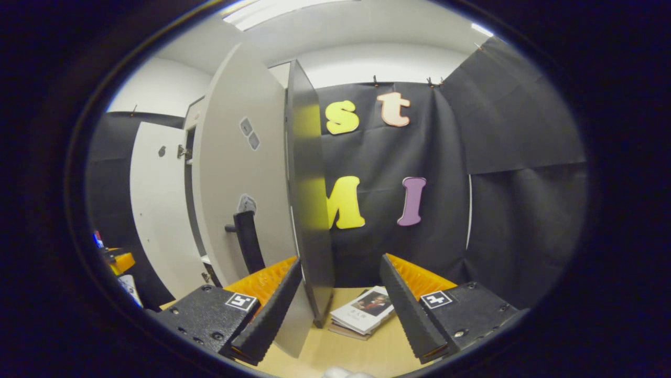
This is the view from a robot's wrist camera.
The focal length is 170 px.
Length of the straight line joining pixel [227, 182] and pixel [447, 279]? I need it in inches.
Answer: around 48.4in
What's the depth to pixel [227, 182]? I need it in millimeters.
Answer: around 174mm
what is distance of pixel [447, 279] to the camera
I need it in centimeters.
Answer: around 77.6cm
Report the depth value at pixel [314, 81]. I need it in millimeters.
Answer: around 904mm
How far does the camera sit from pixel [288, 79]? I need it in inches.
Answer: around 13.8in
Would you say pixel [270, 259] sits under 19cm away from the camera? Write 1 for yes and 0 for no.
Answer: 0
